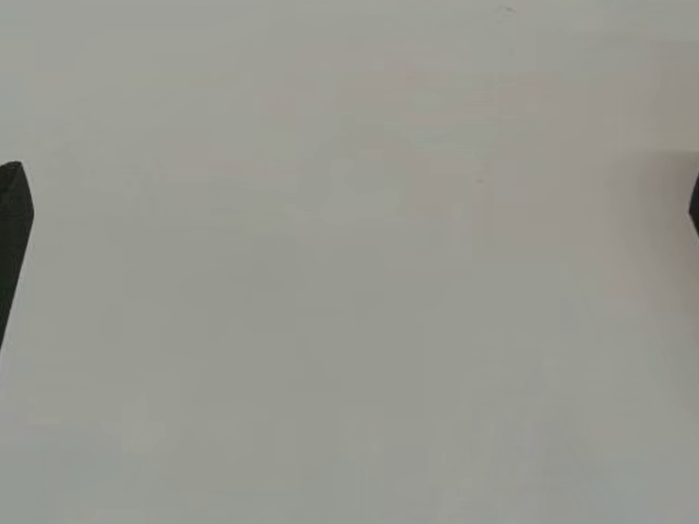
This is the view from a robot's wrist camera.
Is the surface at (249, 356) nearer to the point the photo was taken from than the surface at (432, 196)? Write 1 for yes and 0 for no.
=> 1
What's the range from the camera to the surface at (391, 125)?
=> 497 mm
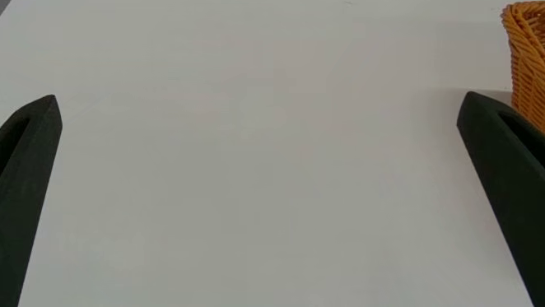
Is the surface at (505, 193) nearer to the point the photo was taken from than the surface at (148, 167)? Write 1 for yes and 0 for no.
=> 1
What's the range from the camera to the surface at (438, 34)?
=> 580 mm
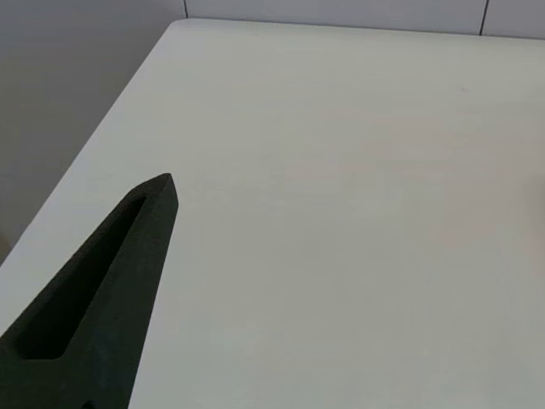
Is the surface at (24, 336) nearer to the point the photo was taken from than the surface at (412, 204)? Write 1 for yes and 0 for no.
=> 1
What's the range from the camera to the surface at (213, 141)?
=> 516 mm
